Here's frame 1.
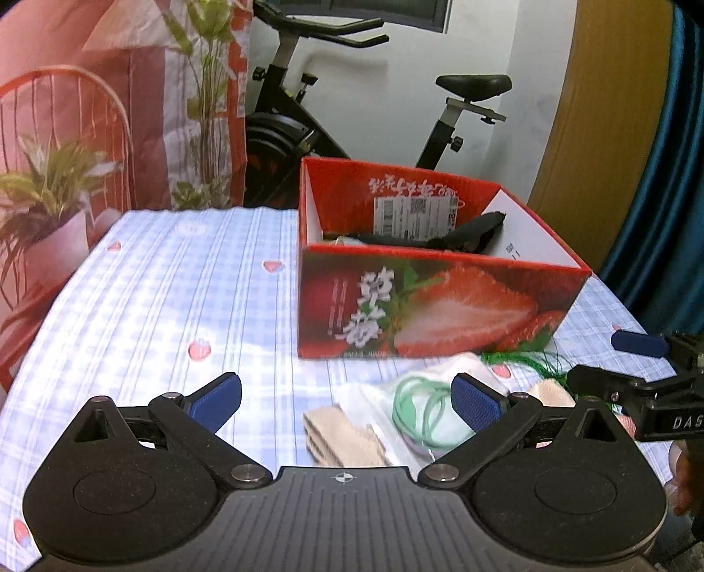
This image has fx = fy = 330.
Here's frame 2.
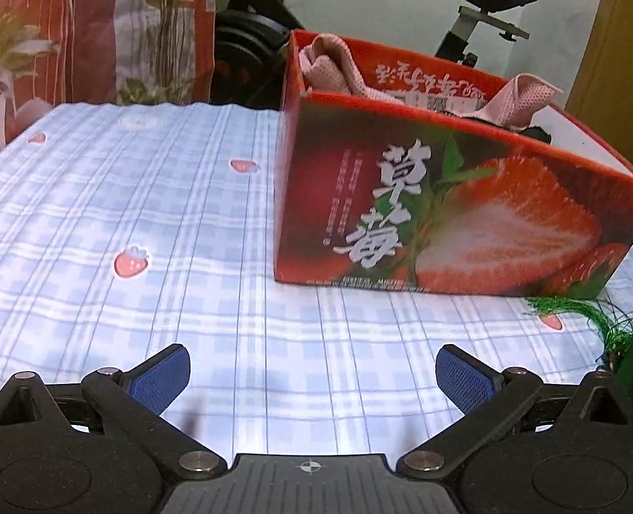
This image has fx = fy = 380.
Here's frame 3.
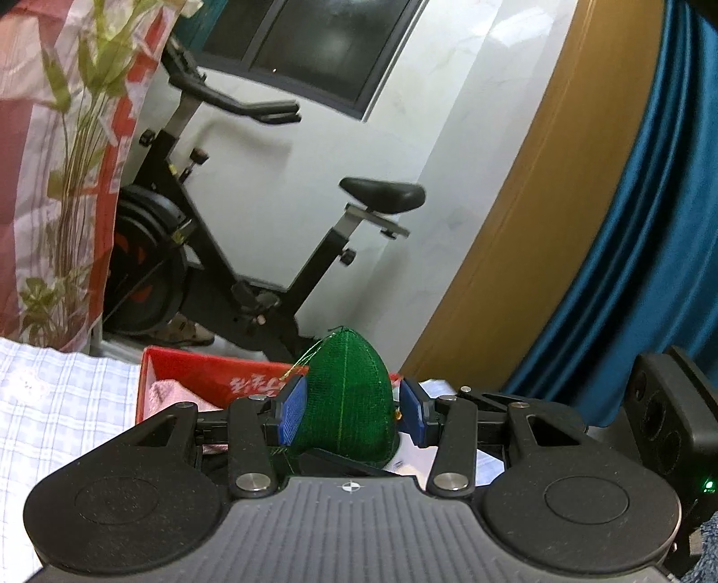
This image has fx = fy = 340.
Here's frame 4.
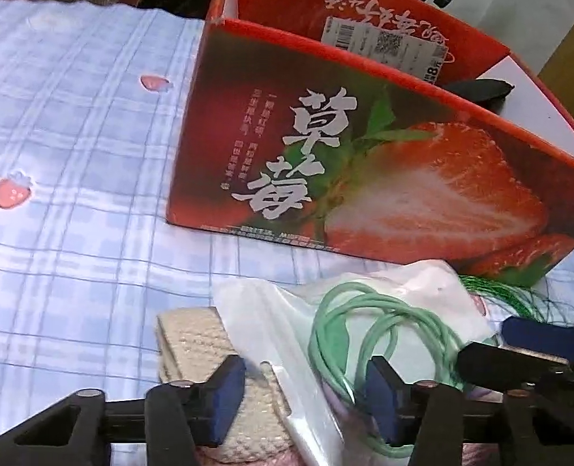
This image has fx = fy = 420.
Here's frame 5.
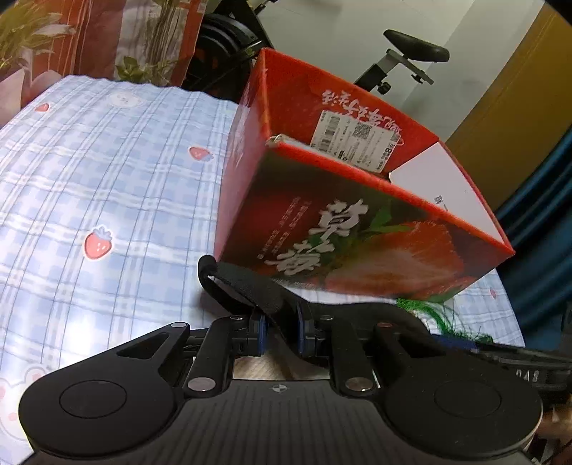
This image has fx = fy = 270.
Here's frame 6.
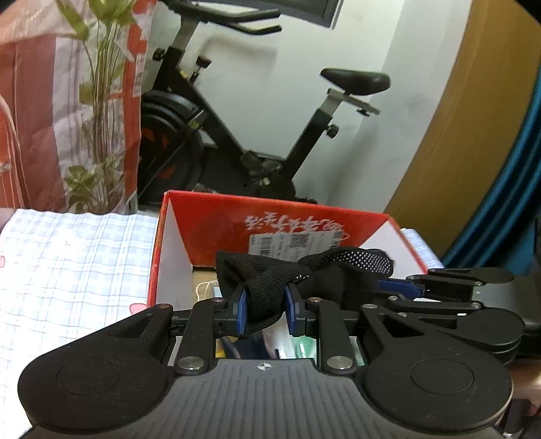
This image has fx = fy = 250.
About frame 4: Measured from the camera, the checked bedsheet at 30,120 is 258 millimeters away.
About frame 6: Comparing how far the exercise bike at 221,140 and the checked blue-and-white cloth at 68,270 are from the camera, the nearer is the checked blue-and-white cloth.
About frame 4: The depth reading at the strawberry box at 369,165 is 215 millimeters.
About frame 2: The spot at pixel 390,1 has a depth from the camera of 1042 millimeters.
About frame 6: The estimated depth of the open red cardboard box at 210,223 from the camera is 284 millimeters.
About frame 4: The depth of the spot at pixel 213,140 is 198 millimeters.
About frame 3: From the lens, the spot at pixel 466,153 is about 922 millimeters away.
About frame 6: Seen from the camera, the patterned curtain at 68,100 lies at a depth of 375 millimeters.
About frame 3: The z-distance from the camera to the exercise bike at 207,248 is 909 millimeters.
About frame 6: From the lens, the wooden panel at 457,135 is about 495 millimeters away.
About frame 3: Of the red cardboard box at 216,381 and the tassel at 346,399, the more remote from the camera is the red cardboard box.
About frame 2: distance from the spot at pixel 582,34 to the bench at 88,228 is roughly 1040 millimeters
